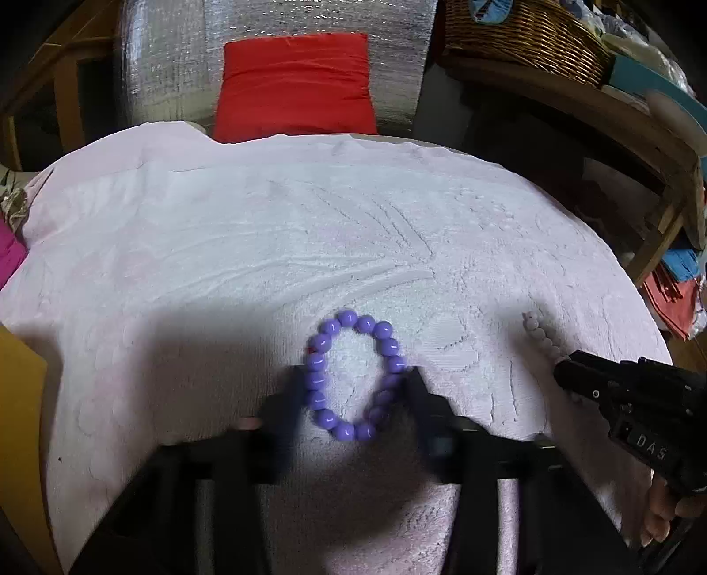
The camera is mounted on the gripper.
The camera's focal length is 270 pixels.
the point at x=511, y=218 range from camera: 0.272 meters
greater camera distance (the point at x=306, y=530, the point at x=384, y=175): the point at x=384, y=175
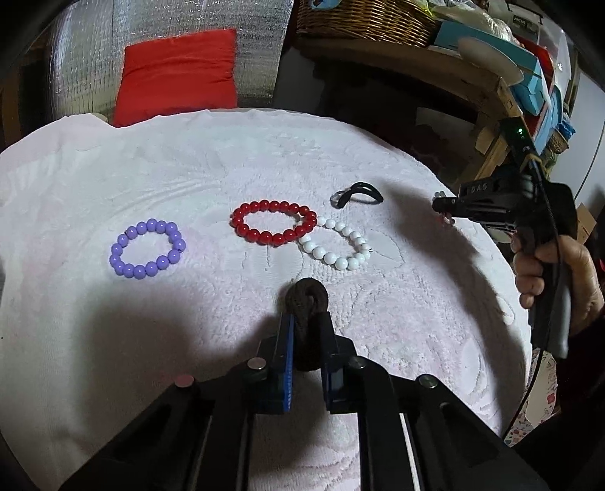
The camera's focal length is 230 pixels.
the point at x=230, y=158 range from camera: 0.254 meters
greater camera distance (the point at x=414, y=128, the point at x=447, y=255): the point at x=414, y=128
